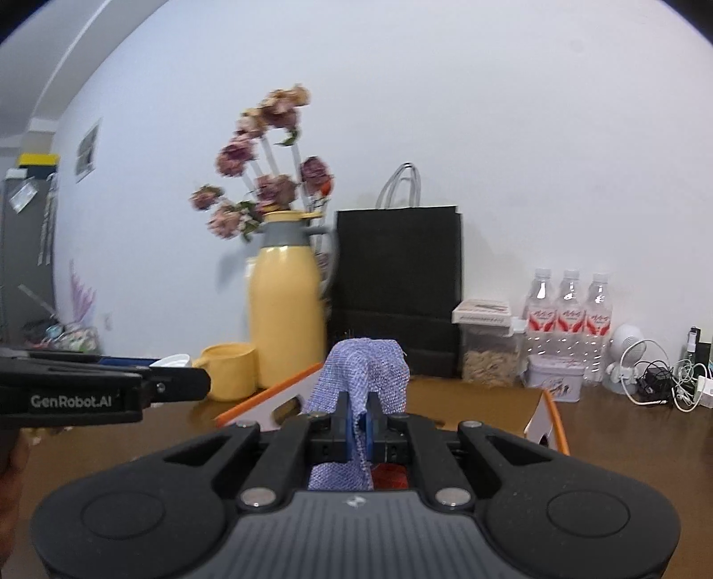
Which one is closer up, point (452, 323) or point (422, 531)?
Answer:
point (422, 531)
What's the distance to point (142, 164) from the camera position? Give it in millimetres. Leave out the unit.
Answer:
1056
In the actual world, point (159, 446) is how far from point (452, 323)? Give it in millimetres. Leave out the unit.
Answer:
502
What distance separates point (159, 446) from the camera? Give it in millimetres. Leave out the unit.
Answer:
354
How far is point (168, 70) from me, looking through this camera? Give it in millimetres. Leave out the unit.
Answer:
932
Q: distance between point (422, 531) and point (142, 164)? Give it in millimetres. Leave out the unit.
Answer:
1522
